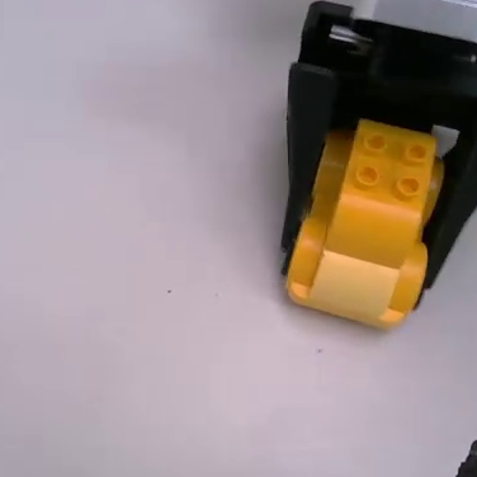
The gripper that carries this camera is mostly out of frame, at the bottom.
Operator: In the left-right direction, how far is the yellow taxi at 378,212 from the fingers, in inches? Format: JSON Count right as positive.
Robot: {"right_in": 2.4}
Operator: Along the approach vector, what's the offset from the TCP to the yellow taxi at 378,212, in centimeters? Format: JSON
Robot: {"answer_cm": 11.5}
